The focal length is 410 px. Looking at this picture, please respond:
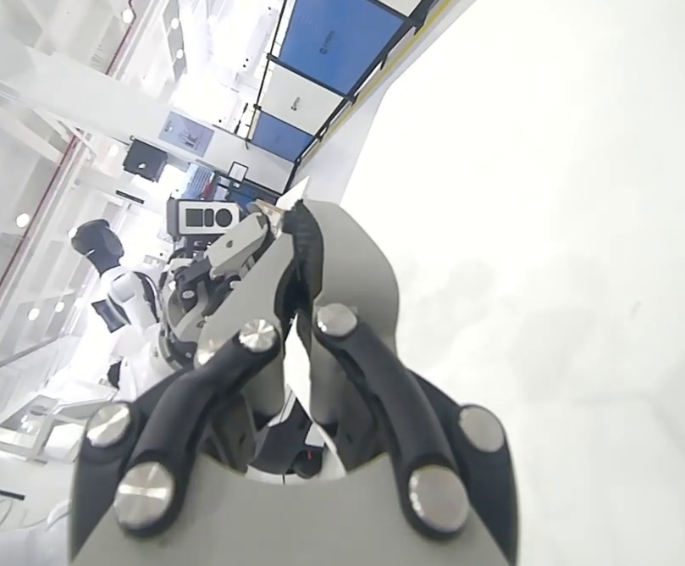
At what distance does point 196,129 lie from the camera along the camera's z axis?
17.234 feet

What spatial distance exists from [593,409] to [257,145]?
583.3cm

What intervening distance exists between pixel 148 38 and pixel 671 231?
828.7 cm

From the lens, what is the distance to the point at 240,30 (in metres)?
6.338

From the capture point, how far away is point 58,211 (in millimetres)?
5990

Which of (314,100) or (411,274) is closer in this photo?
(411,274)

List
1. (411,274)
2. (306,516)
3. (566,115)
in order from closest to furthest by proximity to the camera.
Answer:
(306,516), (566,115), (411,274)

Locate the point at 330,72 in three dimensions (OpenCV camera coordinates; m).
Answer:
(-0.100, -2.079, 3.515)

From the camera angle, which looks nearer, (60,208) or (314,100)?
(314,100)

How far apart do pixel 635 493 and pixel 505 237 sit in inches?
6.44

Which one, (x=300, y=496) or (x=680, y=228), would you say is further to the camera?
(x=680, y=228)

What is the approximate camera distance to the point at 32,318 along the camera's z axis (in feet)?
20.987

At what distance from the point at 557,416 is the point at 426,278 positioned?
0.172m

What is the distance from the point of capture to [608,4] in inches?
10.49

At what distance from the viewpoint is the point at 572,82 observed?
275mm

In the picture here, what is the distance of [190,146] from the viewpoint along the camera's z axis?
5.283m

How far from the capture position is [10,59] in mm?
3921

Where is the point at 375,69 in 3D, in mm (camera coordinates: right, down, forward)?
(323, -2020, 3411)

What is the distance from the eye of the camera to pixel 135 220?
248.24 inches

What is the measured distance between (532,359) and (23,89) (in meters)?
6.494

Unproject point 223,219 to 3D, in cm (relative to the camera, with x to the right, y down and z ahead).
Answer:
(-11.0, -6.3, 34.6)

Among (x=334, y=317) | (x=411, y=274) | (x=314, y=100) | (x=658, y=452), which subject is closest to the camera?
(x=334, y=317)

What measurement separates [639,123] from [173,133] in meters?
6.034
